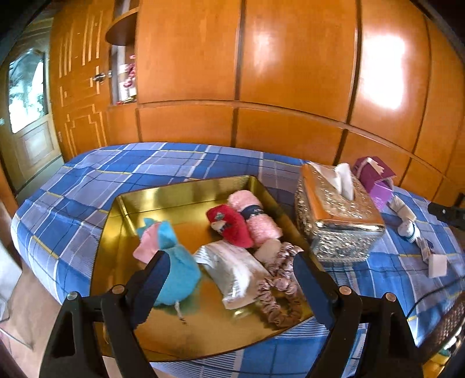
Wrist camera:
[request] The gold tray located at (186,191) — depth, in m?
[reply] 0.336 meters
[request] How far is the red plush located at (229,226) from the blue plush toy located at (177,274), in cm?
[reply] 11.3 centimeters
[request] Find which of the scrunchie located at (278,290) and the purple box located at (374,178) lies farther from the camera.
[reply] the purple box
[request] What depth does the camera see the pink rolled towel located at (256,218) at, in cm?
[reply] 27.7 centimeters
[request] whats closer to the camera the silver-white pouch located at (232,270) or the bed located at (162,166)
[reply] the silver-white pouch
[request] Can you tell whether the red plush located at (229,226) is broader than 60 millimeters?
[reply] no
